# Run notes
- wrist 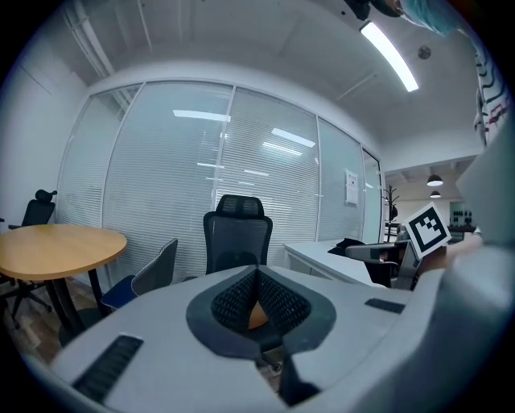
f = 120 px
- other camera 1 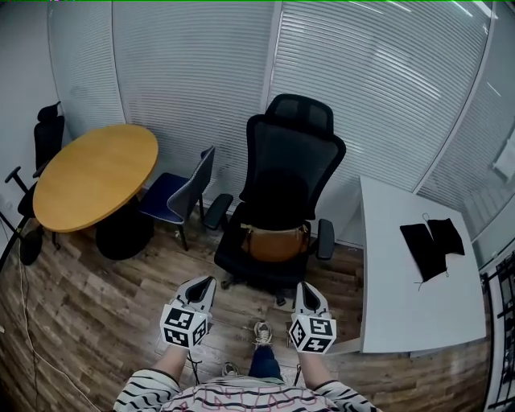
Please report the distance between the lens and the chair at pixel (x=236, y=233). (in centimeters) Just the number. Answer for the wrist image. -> 89.4
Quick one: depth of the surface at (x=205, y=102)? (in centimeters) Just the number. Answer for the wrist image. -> 97.3
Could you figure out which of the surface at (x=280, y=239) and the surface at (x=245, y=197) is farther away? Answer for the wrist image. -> surface at (x=280, y=239)
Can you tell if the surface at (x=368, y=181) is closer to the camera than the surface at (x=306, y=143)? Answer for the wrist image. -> no
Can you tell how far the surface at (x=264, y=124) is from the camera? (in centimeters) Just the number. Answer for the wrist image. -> 114.1
